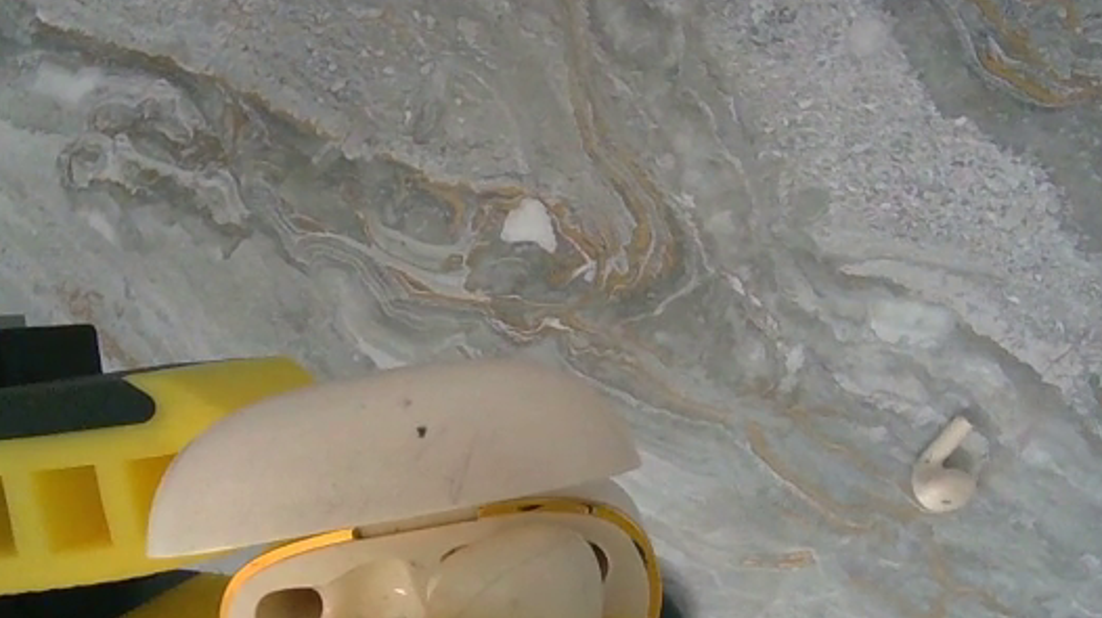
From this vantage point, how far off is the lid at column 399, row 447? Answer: roughly 80 millimeters
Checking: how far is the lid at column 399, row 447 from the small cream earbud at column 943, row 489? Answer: roughly 236 millimeters
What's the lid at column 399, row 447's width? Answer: roughly 15 millimeters
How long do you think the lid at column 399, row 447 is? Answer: roughly 48 millimeters
